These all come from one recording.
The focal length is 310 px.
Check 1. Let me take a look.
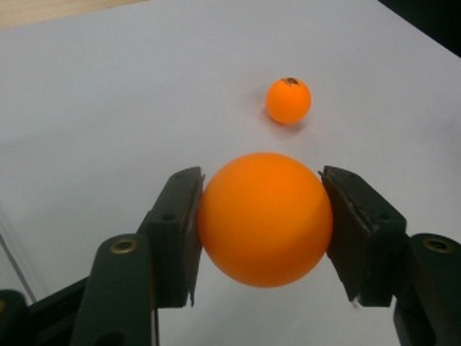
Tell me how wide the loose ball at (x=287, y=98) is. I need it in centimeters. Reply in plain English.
Roughly 3.9 centimetres.

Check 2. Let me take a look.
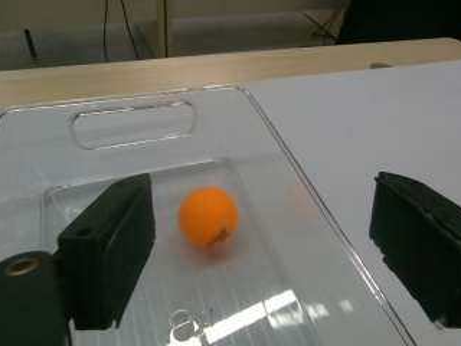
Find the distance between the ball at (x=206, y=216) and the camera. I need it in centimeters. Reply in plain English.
Somewhere near 20.4 centimetres.

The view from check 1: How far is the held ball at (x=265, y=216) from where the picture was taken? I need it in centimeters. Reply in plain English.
Its depth is about 6.9 centimetres.

